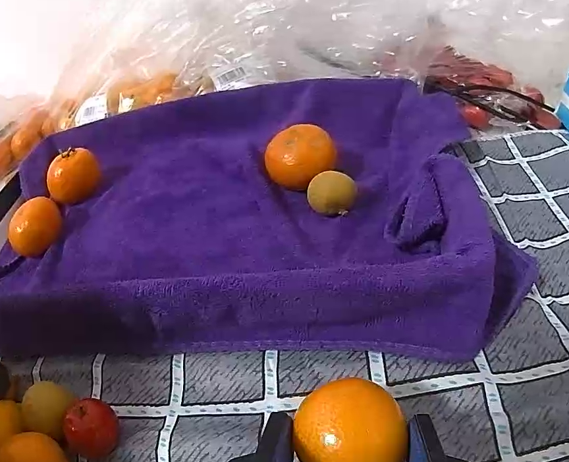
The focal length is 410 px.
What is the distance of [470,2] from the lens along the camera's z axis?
344 mm

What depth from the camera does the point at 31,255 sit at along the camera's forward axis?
236 mm

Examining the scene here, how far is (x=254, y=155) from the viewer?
0.266 metres

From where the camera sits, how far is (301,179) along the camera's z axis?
0.228 metres

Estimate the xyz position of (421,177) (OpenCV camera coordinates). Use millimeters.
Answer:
(65, -28, 189)

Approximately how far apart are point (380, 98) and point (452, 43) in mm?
149

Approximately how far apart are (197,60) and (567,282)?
0.328 metres

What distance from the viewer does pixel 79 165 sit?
27.2 centimetres

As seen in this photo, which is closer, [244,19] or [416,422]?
[416,422]

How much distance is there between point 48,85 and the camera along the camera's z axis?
460 millimetres

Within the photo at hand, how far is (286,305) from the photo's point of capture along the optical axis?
147mm

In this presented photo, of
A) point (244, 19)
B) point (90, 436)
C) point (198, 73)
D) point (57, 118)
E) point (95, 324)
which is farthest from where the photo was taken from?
point (57, 118)

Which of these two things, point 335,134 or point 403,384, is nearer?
point 403,384

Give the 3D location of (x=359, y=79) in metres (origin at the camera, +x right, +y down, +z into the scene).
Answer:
(0.051, -0.116, 0.288)

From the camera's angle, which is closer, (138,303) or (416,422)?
(416,422)

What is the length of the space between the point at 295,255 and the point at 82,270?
13.0cm

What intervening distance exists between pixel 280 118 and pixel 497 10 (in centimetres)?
25.8

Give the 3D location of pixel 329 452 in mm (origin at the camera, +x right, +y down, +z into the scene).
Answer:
(11, 57, 94)

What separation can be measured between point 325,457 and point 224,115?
268 mm

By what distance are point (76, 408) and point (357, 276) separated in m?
0.122

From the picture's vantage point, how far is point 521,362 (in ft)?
0.435

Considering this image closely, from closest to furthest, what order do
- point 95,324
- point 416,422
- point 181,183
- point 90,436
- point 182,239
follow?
1. point 416,422
2. point 90,436
3. point 95,324
4. point 182,239
5. point 181,183

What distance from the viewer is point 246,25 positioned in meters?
0.314
